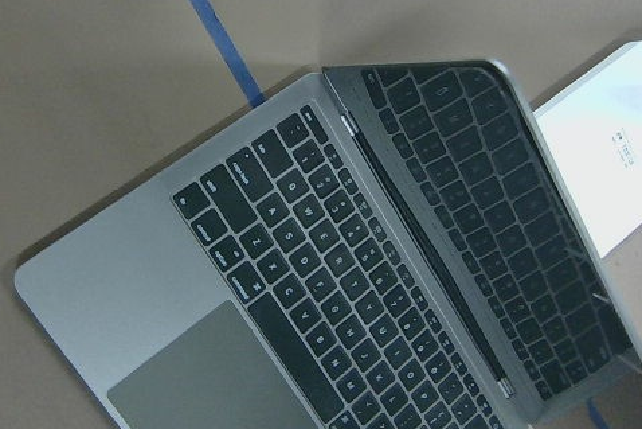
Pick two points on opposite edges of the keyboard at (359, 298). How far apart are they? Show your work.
Real size ≈ 10.3 cm
Endpoints: (274, 352), (407, 269)
Size in pixels = sqrt((407 - 274)^2 + (352 - 269)^2) = 157 px
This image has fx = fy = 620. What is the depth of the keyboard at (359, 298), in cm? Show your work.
Distance = focal length * real size / size in pixels = 620 * 10.3 / 157 = 40.7 cm
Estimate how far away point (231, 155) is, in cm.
37.6
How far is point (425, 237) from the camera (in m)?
0.42
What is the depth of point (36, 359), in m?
0.34
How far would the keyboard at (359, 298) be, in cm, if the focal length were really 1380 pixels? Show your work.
Distance = focal length * real size / size in pixels = 1380 * 10.3 / 157 = 90.5 cm
